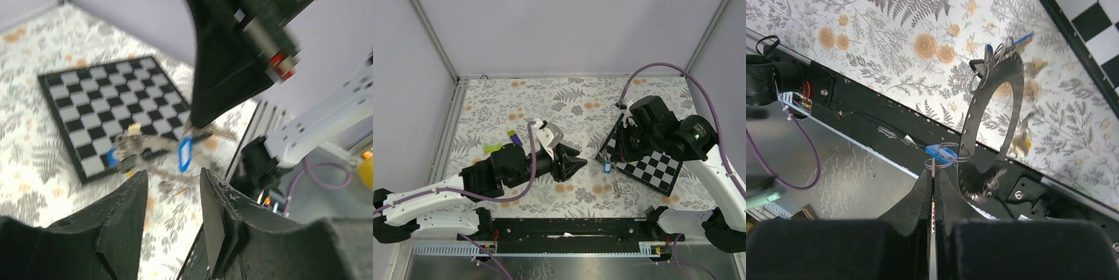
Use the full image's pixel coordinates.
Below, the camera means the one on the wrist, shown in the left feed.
Let me check the distance from the spot at 156,229 to the blurred blue tag seen at 184,154. [mm]
269 mm

Let me check the distance from the spot at 190,86 to the spot at 144,191. [mm]
632 mm

Let me check the distance from the spot at 250,42 to the spot at 102,96. [mm]
493 mm

